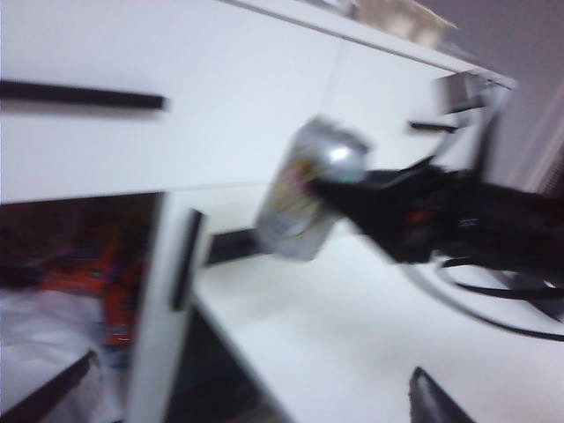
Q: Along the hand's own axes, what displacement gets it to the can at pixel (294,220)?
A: right by 1.2 cm, down by 8.3 cm, forward by 21.5 cm
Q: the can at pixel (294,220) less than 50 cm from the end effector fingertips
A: yep
